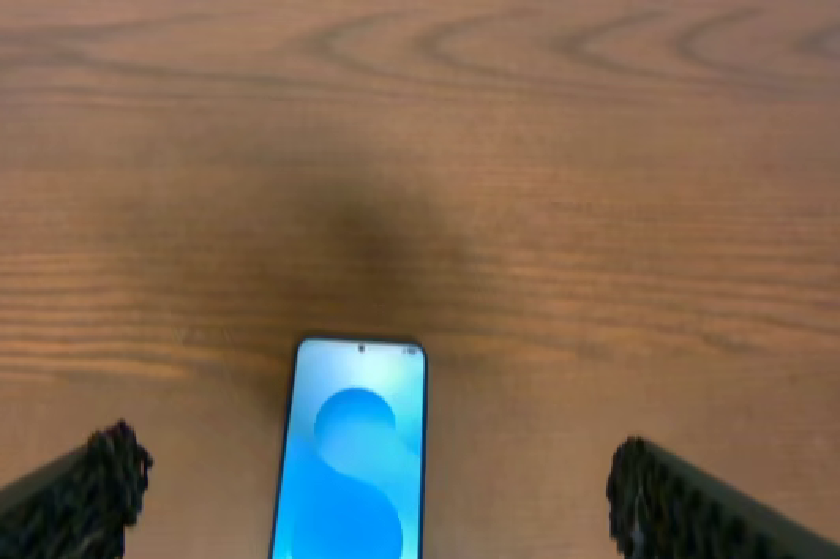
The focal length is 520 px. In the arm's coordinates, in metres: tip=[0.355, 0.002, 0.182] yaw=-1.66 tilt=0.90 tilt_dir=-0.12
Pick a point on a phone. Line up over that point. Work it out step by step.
Phone: at (352, 452)
Where the gripper would land: (361, 504)
Offset right in the picture ~ -0.004 m
Offset up in the picture ~ 0.026 m
Picture right, in the arm's axes = (cos(yaw), sin(yaw)) = (cos(-1.66), sin(-1.66)) = (-0.089, -0.996)
Picture up, in the arm's axes = (-sin(yaw), cos(yaw)) = (0.996, -0.089)
Move = offset right * picture right + offset up * picture up = -0.004 * (-0.089, -0.996) + 0.026 * (0.996, -0.089) = (0.026, 0.002) m
Goal = tip + move = (0.355, 0.002) + (0.026, 0.002) = (0.381, 0.004) m
Distance to move = sqrt(0.026**2 + 0.002**2) = 0.026 m
Lined up before moving (within 0.02 m)? 0.026 >= 0.02, so no
